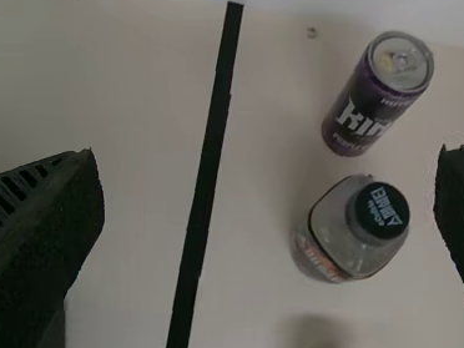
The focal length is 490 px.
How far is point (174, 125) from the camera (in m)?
0.480
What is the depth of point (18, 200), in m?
0.091
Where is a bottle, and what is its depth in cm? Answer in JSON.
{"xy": [341, 236], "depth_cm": 33.6}
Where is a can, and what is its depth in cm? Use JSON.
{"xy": [377, 96], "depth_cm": 38.3}
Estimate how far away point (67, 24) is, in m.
0.497
